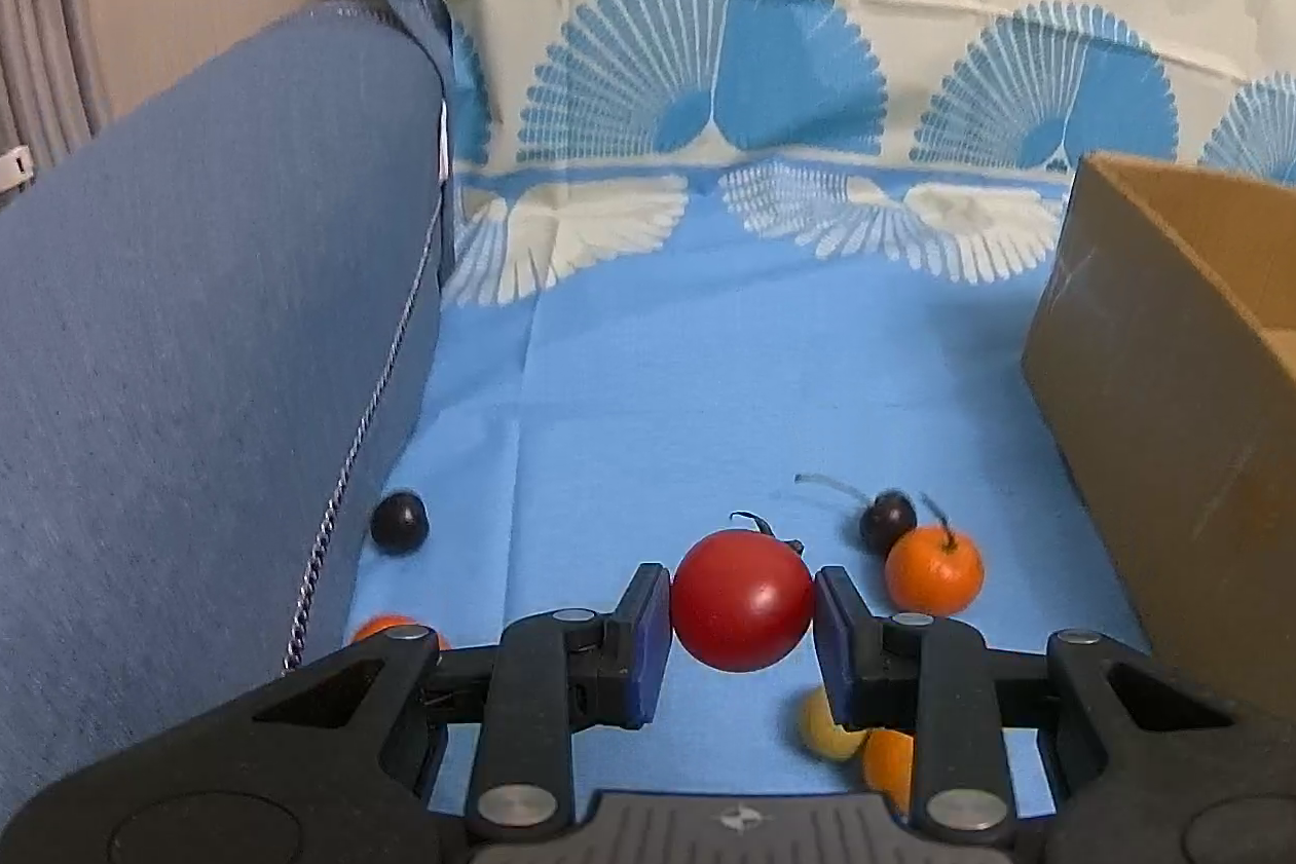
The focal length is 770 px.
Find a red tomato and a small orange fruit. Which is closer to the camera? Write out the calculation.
Red tomato: pixel (743, 599), depth ≈ 14.1 cm
Small orange fruit: pixel (935, 568), depth ≈ 28.2 cm
Comparison: 14.1 < 28.2
Answer: red tomato
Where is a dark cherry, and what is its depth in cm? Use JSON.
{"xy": [884, 520], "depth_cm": 31.0}
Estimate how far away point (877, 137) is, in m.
0.559
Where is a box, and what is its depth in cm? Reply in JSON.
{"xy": [1231, 433], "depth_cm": 24.0}
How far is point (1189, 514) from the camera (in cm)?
26.4
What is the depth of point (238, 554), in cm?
19.1
